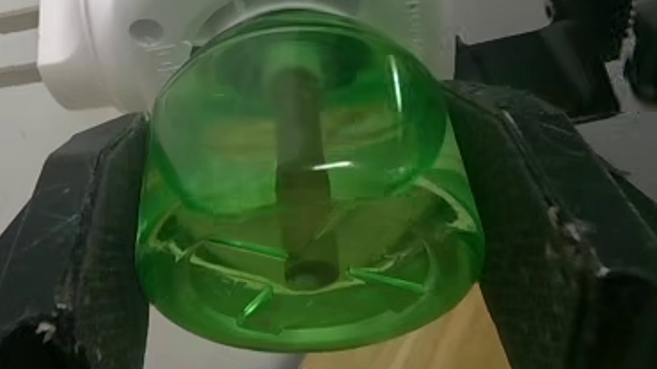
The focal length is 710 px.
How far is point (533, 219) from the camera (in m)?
0.070
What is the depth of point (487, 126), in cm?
8.4
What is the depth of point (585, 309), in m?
0.063
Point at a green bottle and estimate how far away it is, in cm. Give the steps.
Position in the image: (309, 217)
Opposite edges: (309, 13), (309, 350)
Size in the image = 350 - 13 = 337 px
Real size: about 4.4 cm
Distance from the camera = focal length * real size / size in the image = 710 * 4.4 / 337 = 9.3 cm
